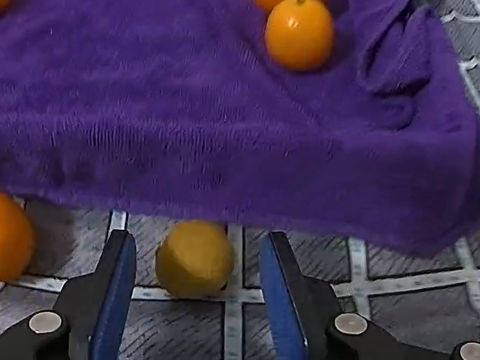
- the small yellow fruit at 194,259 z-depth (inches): 4.8
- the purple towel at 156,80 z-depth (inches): 7.6
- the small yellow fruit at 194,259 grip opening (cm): 2.4
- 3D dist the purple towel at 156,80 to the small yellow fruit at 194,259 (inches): 3.8
